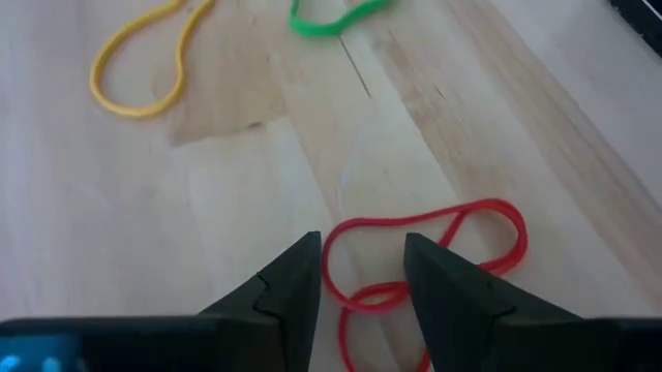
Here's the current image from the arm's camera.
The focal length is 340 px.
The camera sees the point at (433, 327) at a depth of 8.4 cm.
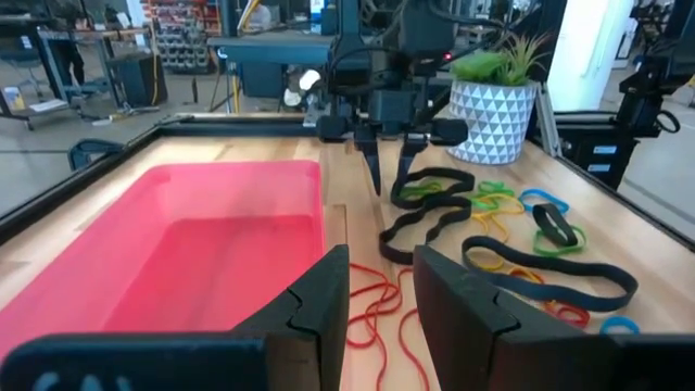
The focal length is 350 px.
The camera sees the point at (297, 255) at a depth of 35.3 cm.
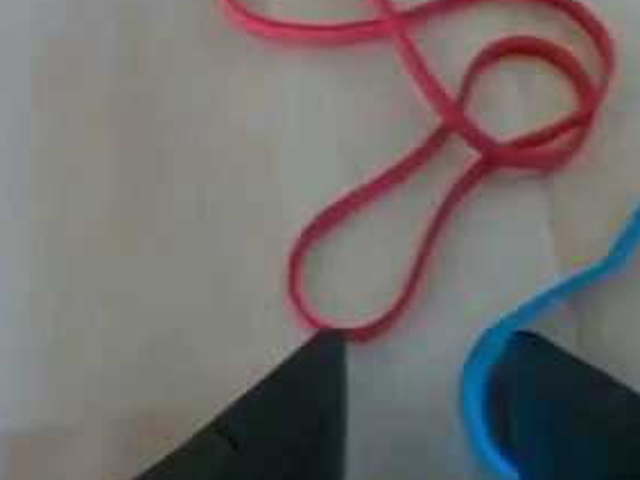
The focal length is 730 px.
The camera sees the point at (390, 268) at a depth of 11.5 cm.
